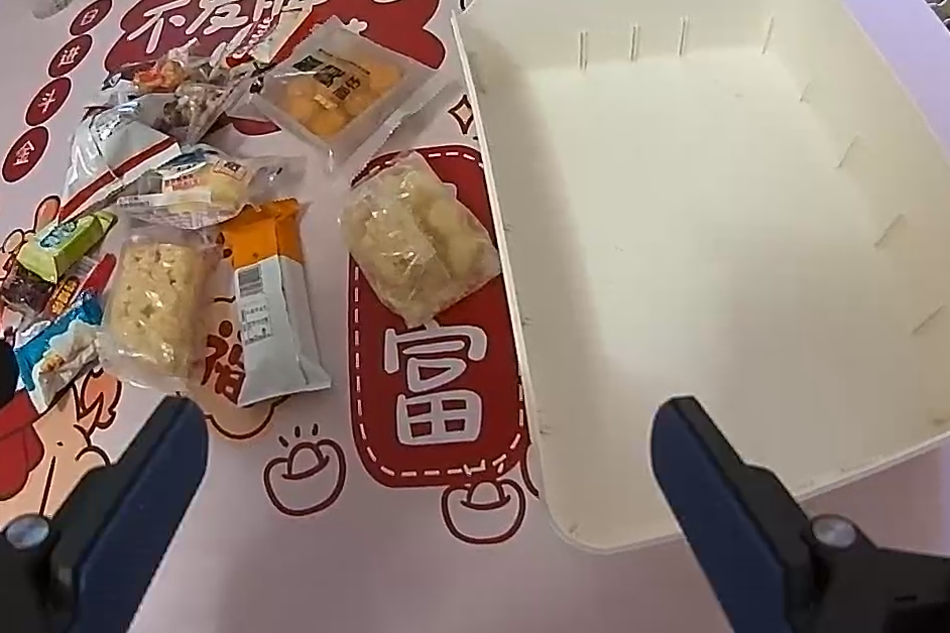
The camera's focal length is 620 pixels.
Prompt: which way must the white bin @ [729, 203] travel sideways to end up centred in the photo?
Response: left

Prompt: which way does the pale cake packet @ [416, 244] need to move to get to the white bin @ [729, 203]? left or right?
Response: right

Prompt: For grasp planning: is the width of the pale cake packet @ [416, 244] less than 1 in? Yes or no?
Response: No

